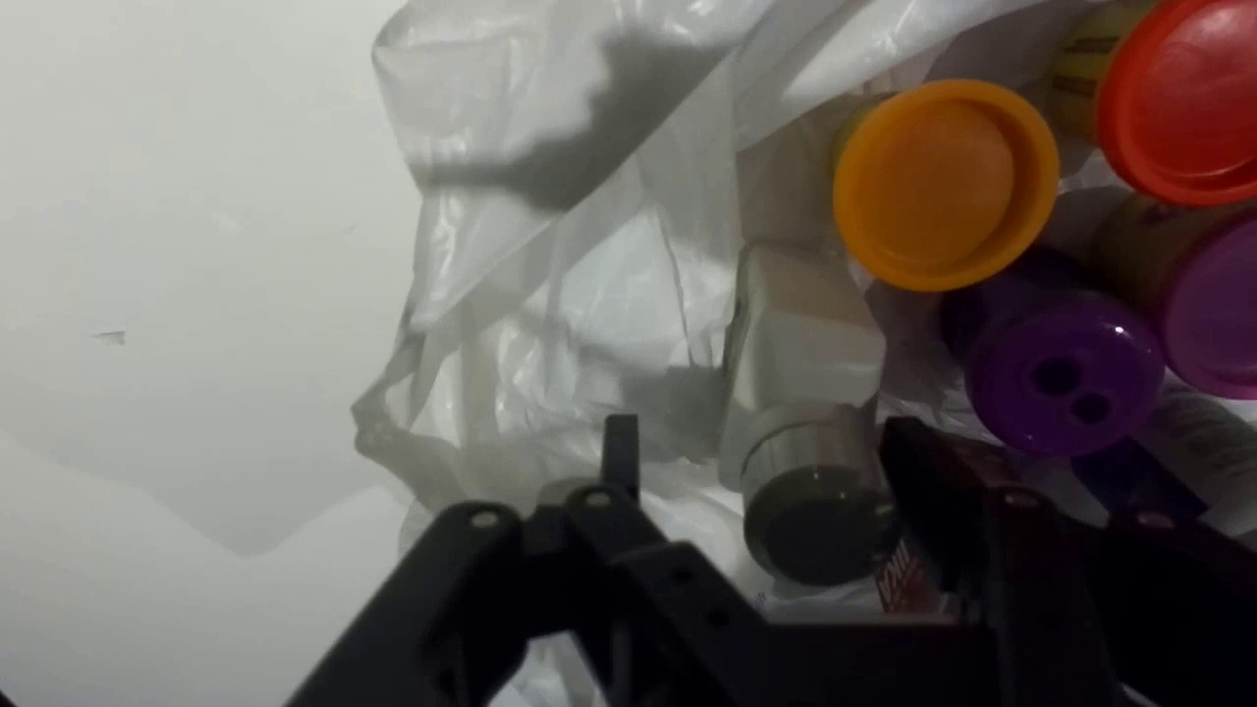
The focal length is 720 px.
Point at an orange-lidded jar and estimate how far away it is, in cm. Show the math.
Location: (944, 187)
Edges: (834, 186), (1057, 186)
Size in pixels = 1057 - 834 = 223 px
True size ≈ 5.0 cm
Depth = focal length × true size / size in pixels = 720 × 5.0 / 223 = 16.1 cm
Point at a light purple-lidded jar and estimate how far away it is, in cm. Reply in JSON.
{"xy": [1218, 304], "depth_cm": 18.0}
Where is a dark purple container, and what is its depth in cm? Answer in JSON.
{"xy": [1065, 373], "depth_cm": 18.9}
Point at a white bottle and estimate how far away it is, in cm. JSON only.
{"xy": [805, 364], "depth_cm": 16.4}
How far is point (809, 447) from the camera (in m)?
0.149
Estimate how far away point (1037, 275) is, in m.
0.205
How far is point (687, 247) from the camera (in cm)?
19.8
